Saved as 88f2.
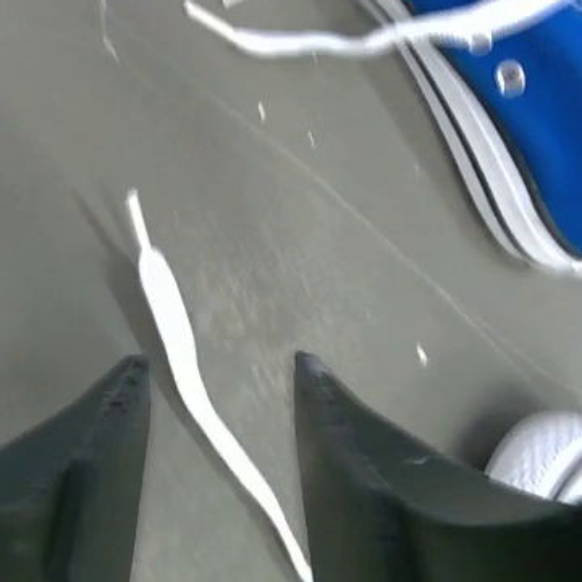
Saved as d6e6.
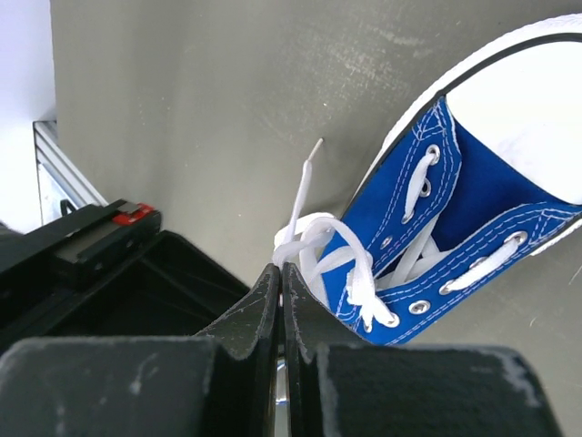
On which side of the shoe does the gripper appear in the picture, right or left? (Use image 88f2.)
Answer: Left.
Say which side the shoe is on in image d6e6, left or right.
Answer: Right.
